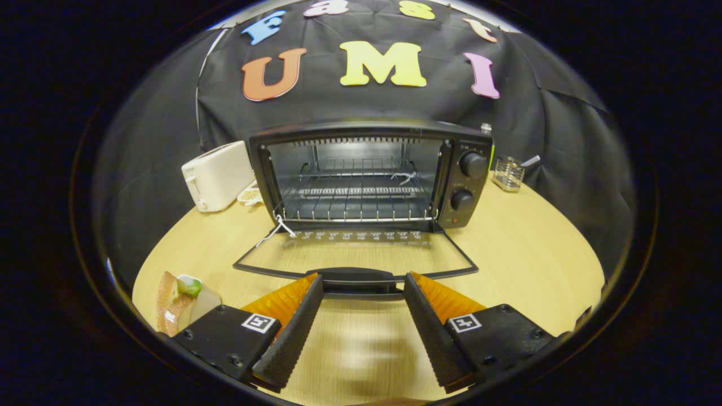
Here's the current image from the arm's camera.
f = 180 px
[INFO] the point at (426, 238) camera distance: 29.3 cm.
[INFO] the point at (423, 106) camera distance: 57.6 cm.
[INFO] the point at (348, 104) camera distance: 57.5 cm.
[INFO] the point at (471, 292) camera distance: 19.2 cm.
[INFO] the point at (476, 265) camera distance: 23.1 cm.
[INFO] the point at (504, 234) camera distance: 28.3 cm.
